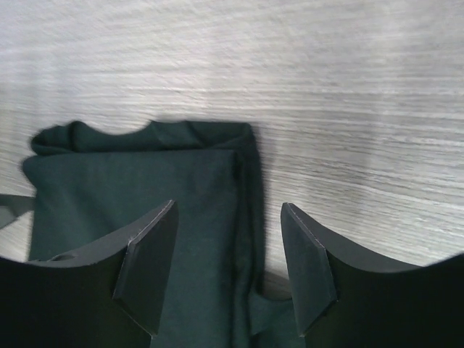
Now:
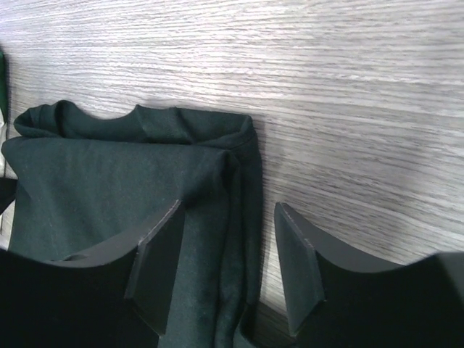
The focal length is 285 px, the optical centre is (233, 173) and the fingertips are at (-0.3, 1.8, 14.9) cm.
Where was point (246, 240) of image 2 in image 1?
[252, 220]
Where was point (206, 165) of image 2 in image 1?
[218, 163]
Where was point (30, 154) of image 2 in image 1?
[51, 169]
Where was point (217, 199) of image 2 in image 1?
[229, 188]
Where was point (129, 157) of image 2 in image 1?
[149, 163]
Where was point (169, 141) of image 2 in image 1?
[182, 147]
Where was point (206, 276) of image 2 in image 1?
[224, 251]
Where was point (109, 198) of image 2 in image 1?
[130, 200]
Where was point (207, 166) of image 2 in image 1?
[218, 164]
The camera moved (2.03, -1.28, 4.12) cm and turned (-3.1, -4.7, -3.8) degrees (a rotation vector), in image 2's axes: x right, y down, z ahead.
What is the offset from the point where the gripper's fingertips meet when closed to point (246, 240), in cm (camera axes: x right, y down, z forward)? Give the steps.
Match in image 1: (252, 220)
Lens distortion: small
Without the rotation = (252, 220) rotated by (3.1, 4.7, 3.8) degrees = (273, 207)
Disparity in y = 207 − 240 = -33 px
Pixels from centre = 207 − 173 = 34 px
Depth = (focal length × move down − pixels from centre × move ahead) / disparity = (285 × (-1.28) − 34 × 4.12) / (-33) = (-364.8 − 140.08) / (-33) = -504.88 / (-33) = 15.3 cm
Right of the camera = (x − centre x) × depth / focal length = (246 − 233) × 15.3 / 285 = 0.7 cm
Down from the camera = (y − centre y) × depth / focal length = (240 − 173) × 15.3 / 285 = 3.6 cm
Offset = (right, down, depth) − fingertips = (0.7, 3.6, 15.3) − (-0.3, 1.8, 14.9) = (1.0, 1.8, 0.4) cm
Between the fingers? maybe
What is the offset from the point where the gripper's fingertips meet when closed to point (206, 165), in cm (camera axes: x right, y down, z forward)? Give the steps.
Match in image 1: (218, 163)
Lens distortion: small
Without the rotation = (218, 163) rotated by (3.1, 4.7, 3.8) degrees = (243, 147)
Disparity in x = 243 − 206 = 37 px
Pixels from centre = 243 − 233 = 10 px
Depth = (focal length × move right − pixels from centre × move ahead) / disparity = (285 × 2.03 − 10 × 4.12) / 37 = (578.55 − 41.2) / 37 = 537.35 / 37 = 14.5 cm
Right of the camera = (x − centre x) × depth / focal length = (206 − 233) × 14.5 / 285 = -1.4 cm
Down from the camera = (y − centre y) × depth / focal length = (165 − 173) × 14.5 / 285 = -0.4 cm
Offset = (right, down, depth) − fingertips = (-1.4, -0.4, 14.5) − (-0.3, 1.8, 14.9) = (-1.1, -2.2, -0.4) cm
Between the fingers? maybe
